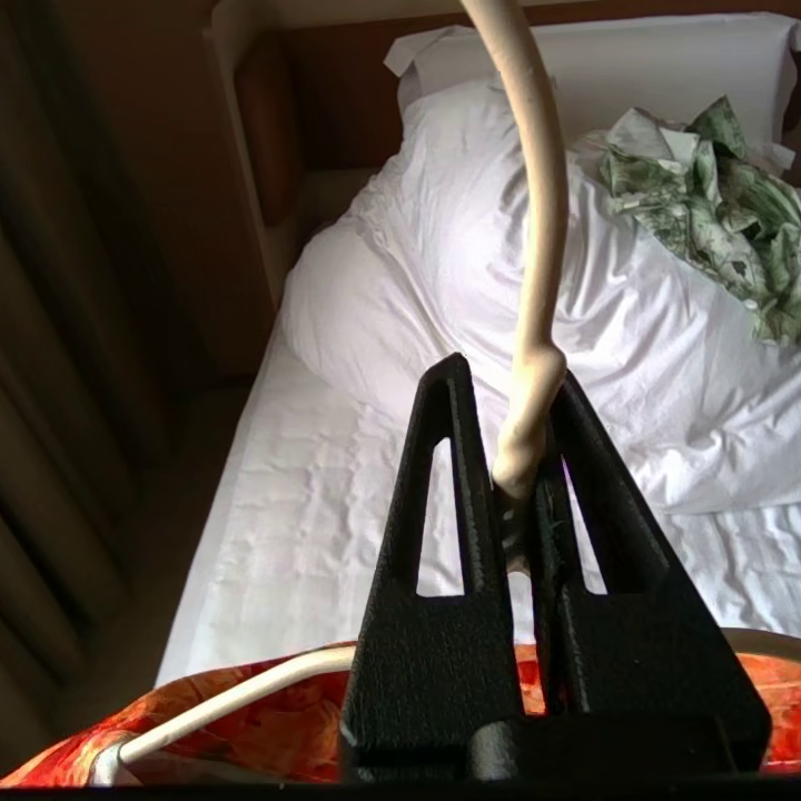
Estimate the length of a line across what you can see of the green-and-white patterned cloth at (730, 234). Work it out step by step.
Physical span ≈ 16.6 cm
Opposite edges: (692, 263), (792, 188)
Apparent span = √((792 − 692)² + (263 − 188)²) = 125 px
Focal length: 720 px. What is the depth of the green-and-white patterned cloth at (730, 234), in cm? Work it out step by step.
Depth = focal length × physical span ÷ apparent span = 720 × 16.6 ÷ 125 = 95.6 cm
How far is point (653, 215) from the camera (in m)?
0.927
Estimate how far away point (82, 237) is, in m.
1.766
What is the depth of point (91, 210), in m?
1.878
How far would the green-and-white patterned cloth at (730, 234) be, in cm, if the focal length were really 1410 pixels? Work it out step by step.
Depth = focal length × physical span ÷ apparent span = 1410 × 16.6 ÷ 125 = 187.2 cm
